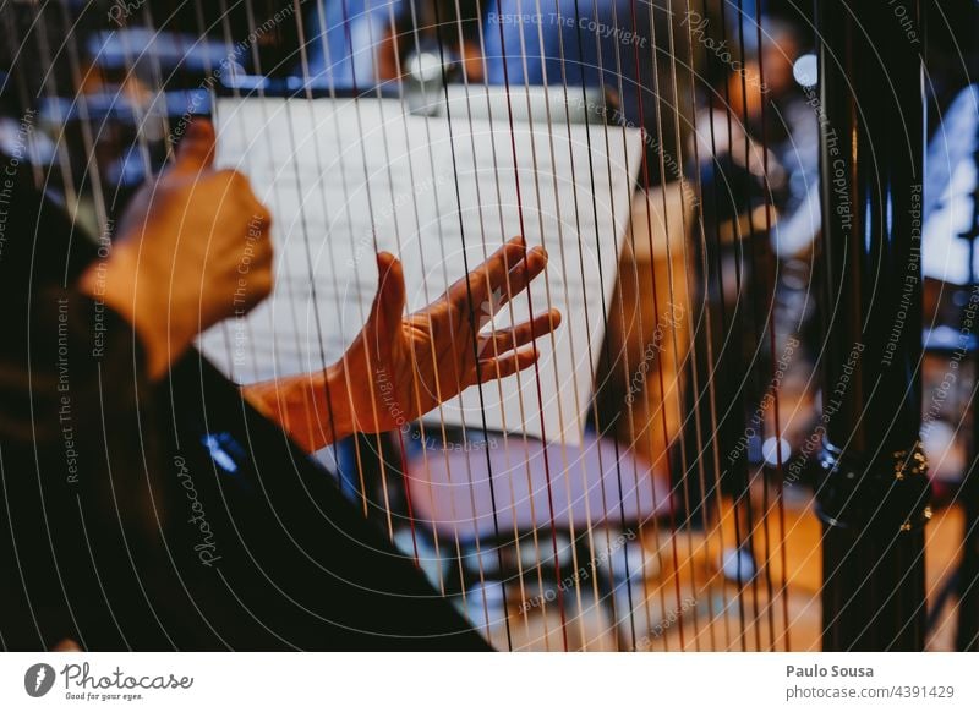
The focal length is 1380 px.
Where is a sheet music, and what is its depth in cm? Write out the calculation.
Pixel: (431, 233)
Edges: (218, 159), (614, 266)
Size in the image = sqrt((614 - 218)^2 + (266 - 159)^2) = 410 px
Physical size: about 42.0 cm
Distance from the camera = focal length * physical size / size in the image = 1380 * 42.0 / 410 = 141.4 cm
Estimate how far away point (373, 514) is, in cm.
146.7
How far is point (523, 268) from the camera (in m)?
1.402
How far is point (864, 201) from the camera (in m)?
1.321
